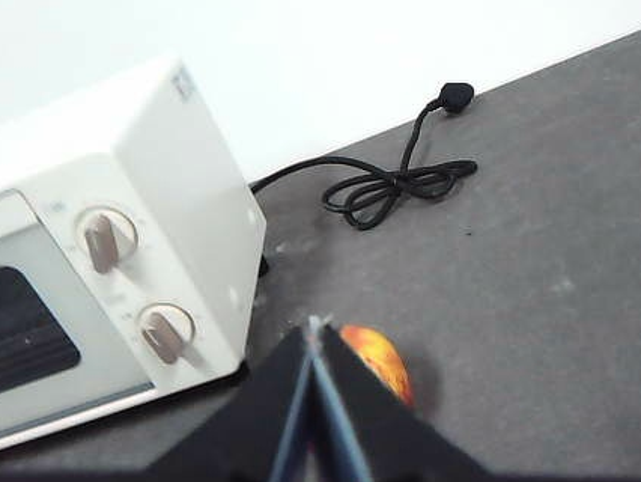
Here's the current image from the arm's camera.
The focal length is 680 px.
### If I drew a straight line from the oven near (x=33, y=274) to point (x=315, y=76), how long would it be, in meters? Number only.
0.435

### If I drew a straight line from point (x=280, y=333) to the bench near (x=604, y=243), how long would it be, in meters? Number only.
0.243

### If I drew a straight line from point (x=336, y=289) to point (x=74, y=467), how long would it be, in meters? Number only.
0.231

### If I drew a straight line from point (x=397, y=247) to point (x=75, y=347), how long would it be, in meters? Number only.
0.262

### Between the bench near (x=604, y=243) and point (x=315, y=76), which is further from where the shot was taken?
point (x=315, y=76)

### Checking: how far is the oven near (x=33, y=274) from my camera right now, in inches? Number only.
16.8

